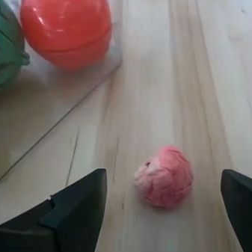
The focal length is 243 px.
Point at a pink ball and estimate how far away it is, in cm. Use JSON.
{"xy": [163, 176], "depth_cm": 11.0}
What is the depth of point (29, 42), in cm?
13.8
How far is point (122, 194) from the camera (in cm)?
12.2
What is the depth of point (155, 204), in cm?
11.4
